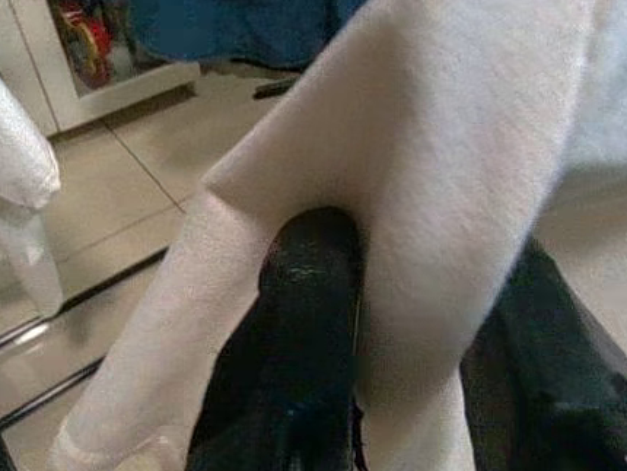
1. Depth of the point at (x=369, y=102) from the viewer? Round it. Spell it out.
Seven centimetres
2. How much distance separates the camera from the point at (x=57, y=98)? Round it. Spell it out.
One hundred twenty-two centimetres
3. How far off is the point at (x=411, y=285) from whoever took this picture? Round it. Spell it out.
Seven centimetres
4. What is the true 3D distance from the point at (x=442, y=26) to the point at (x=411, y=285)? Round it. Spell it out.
Three centimetres
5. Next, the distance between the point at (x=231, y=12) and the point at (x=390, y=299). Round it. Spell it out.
Eighty-one centimetres
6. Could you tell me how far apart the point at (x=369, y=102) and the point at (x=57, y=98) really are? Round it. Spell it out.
One hundred twenty-nine centimetres
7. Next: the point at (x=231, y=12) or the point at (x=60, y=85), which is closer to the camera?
The point at (x=231, y=12)
